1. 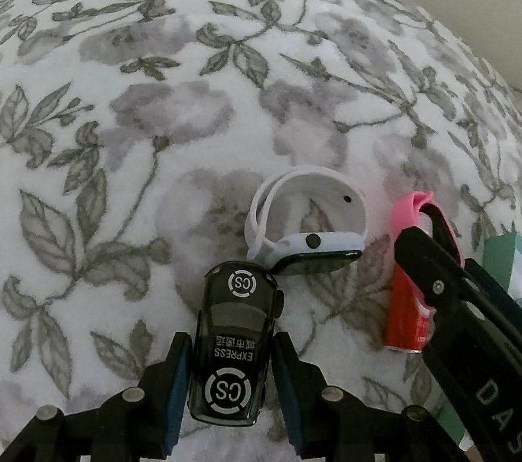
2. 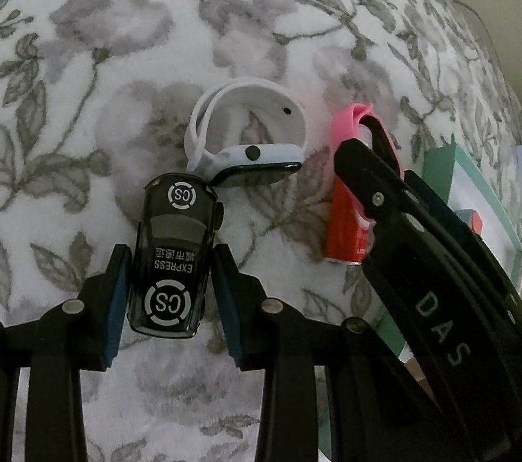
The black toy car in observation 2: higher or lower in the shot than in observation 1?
higher
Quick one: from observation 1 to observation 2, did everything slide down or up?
up
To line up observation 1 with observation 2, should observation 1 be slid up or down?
up
